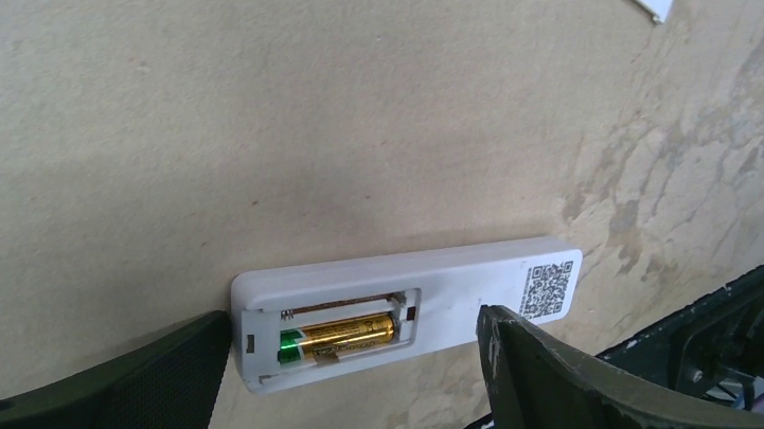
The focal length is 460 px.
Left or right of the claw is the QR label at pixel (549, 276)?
right

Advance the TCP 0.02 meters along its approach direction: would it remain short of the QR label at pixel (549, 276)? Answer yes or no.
Yes

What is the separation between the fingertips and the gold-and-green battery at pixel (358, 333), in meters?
0.008

